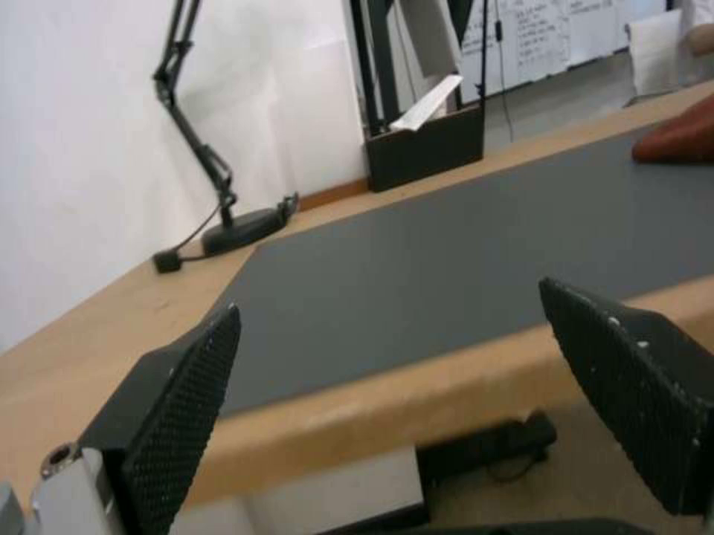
From the look of it, the spot at (602, 48) is 101.9 inches from the camera.
Of the spot at (23, 129) and the spot at (494, 93), the camera is closer to the spot at (23, 129).
From where the picture was taken, the spot at (512, 278) is about 10.3 inches away.
The distance between the lens and the spot at (645, 296) is 8.1 inches.
The spot at (494, 93) has a depth from the camera of 104.8 inches.
From where the picture was taken, the spot at (163, 236) is about 32.7 inches away.
In the real scene, the spot at (602, 48) and the spot at (512, 278) are separated by 121.8 inches, point to point.
